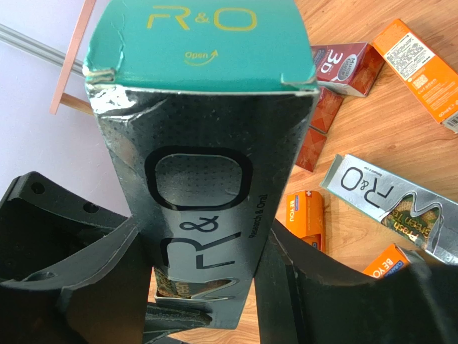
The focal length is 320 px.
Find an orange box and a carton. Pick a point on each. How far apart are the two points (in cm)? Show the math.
Orange box: pixel (456, 105), depth ≈ 28.9 cm
Carton: pixel (347, 63), depth ≈ 41.6 cm
Offset in the image plane ≈ 9.3 cm
Depth offset = 41.6 - 28.9 = 12.7 cm
Distance = √(offset in the image plane² + depth offset²) = √(9.3² + 12.7²) = 15.7 cm
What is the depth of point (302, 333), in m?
0.064
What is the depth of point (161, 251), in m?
0.111
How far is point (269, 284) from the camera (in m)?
0.095
